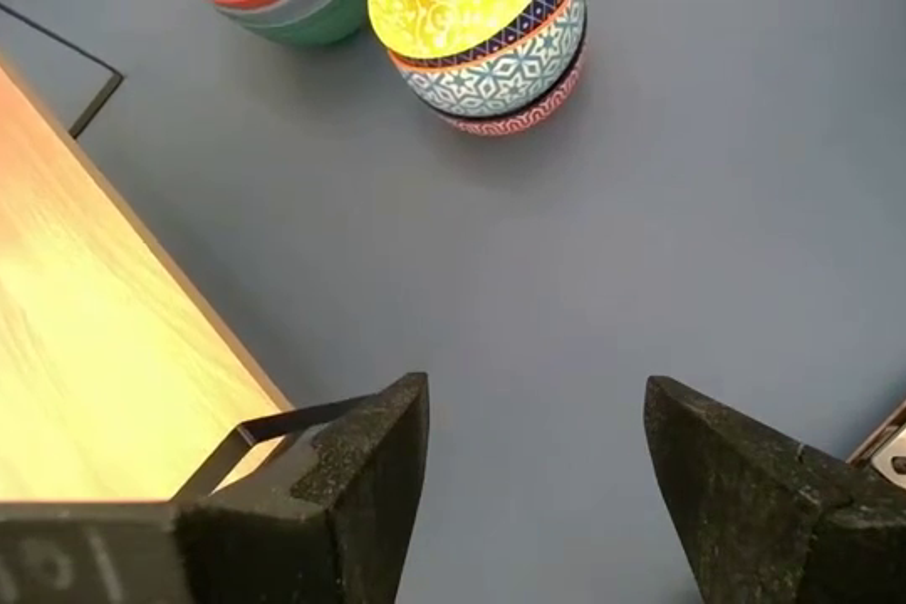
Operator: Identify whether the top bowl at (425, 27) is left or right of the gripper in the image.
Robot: The top bowl at (425, 27)? left.
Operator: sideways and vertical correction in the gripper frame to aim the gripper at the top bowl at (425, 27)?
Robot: The gripper should go 4.6 cm left and 9.2 cm up.
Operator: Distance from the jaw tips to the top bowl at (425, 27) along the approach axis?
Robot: About 22.6 cm, forward only.
